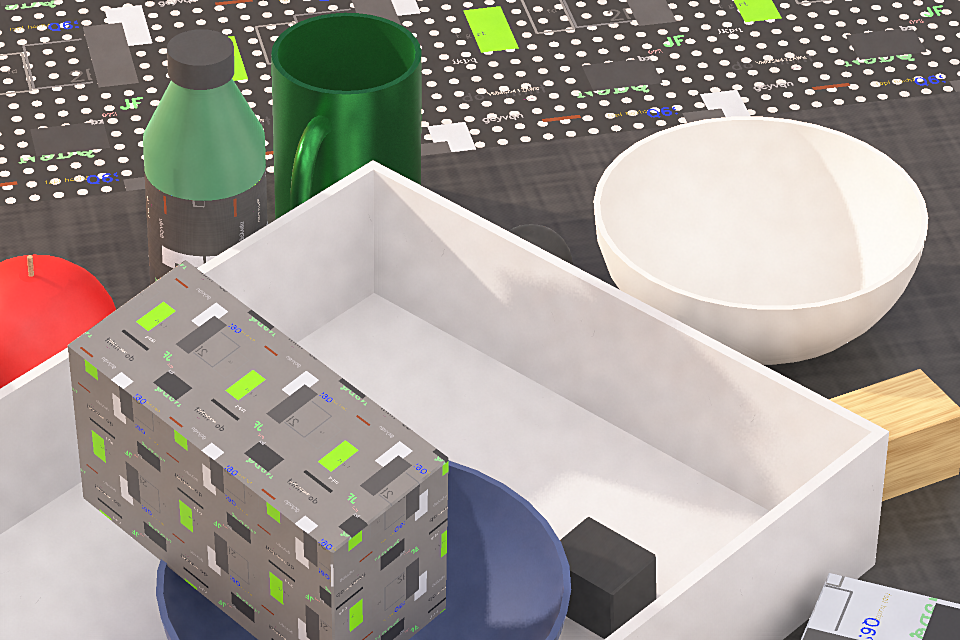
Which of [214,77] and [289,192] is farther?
[289,192]

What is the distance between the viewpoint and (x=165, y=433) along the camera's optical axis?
1.40m

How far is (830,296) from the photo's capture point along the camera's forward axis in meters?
1.71

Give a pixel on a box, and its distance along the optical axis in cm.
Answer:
[258,469], 137.7 cm

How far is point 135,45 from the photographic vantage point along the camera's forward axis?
3.62 metres

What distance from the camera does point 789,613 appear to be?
1.51m

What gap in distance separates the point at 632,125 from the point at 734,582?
2.08 m

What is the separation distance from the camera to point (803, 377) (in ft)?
5.47

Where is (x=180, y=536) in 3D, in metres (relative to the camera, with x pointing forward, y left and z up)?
(1.441, 0.121, -0.088)

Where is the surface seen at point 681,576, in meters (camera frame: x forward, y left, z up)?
(1.548, -0.088, -0.112)

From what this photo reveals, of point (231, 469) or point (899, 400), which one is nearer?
point (231, 469)

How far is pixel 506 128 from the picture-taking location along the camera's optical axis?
351.0 centimetres

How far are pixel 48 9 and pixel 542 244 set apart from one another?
6.775 ft

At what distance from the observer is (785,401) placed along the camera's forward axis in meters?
1.54

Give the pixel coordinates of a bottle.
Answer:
(202, 158)

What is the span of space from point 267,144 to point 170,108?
6.185 feet

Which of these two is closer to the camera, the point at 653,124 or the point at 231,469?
the point at 231,469

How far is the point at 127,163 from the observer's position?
11.327ft

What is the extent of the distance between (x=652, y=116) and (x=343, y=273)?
1.87 meters
